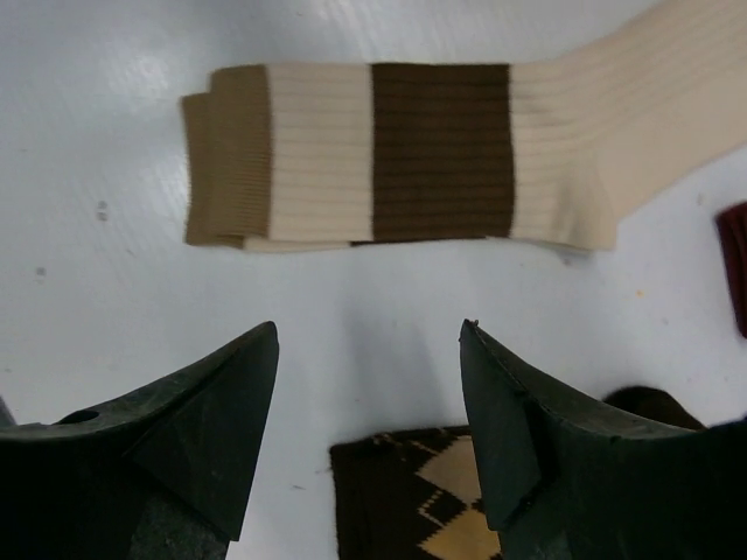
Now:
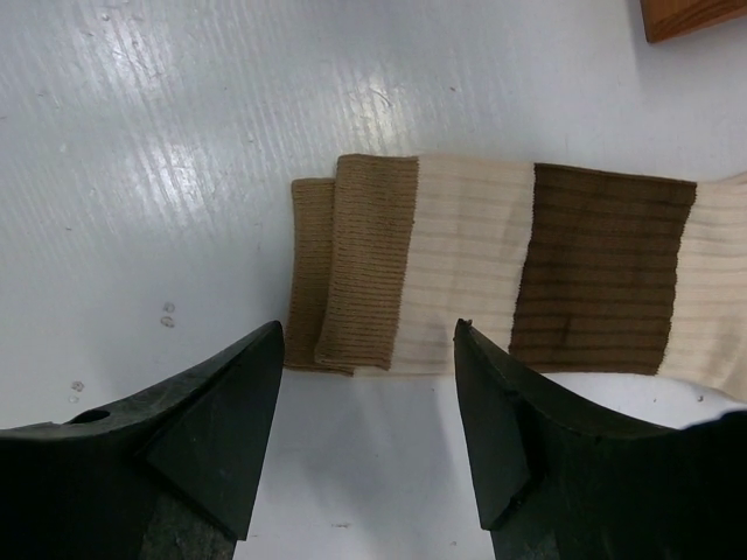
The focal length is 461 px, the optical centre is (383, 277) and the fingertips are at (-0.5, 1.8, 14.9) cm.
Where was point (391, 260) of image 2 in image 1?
[258, 149]
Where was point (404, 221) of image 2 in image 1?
[265, 118]
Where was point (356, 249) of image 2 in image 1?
[230, 143]
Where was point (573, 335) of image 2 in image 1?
[428, 204]
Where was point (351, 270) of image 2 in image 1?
[227, 158]
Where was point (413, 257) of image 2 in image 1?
[278, 146]
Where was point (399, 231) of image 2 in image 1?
[262, 126]
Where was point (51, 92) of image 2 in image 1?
out of view
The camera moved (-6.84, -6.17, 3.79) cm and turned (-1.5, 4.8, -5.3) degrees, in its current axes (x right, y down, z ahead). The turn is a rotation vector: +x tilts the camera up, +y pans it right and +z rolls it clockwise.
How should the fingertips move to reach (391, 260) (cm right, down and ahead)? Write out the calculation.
Same point in image 1: (258, 149)
Lens distortion: small
With the camera's turn undone = (258, 149) rotated by (1.5, -4.8, 5.3) degrees = (228, 119)
Shift in x = 228 − 391 = -163 px
Pixels from centre = 228 − 383 = -155 px
Depth = (focal length × move right − pixels from centre × move ahead) ÷ shift = (461 × (-6.84) − (-155) × 3.79) ÷ (-163) = (-3153.24 − (-587.45)) ÷ (-163) = -2565.79 ÷ (-163) = 15.7 cm
Right of the camera = (x − centre x) × depth ÷ focal length = (391 − 383) × 15.7 ÷ 461 = 0.3 cm
Down from the camera = (y − centre y) × depth ÷ focal length = (260 − 277) × 15.7 ÷ 461 = -0.6 cm
Offset = (right, down, depth) − fingertips = (0.3, -0.6, 15.7) − (-0.5, 1.8, 14.9) = (0.8, -2.4, 0.8) cm
Between the fingers? no
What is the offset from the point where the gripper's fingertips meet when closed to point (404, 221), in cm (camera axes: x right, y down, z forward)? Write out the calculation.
Same point in image 1: (265, 118)
Lens distortion: small
With the camera's turn undone = (265, 118) rotated by (1.5, -4.8, 5.3) degrees = (238, 88)
Shift in x = 238 − 404 = -166 px
Pixels from centre = 238 − 383 = -145 px
Depth = (focal length × move right − pixels from centre × move ahead) ÷ shift = (461 × (-6.84) − (-145) × 3.79) ÷ (-166) = (-3153.24 − (-549.55)) ÷ (-166) = -2603.69 ÷ (-166) = 15.7 cm
Right of the camera = (x − centre x) × depth ÷ focal length = (404 − 383) × 15.7 ÷ 461 = 0.7 cm
Down from the camera = (y − centre y) × depth ÷ focal length = (221 − 277) × 15.7 ÷ 461 = -1.9 cm
Offset = (right, down, depth) − fingertips = (0.7, -1.9, 15.7) − (-0.5, 1.8, 14.9) = (1.2, -3.7, 0.8) cm
Between the fingers? no
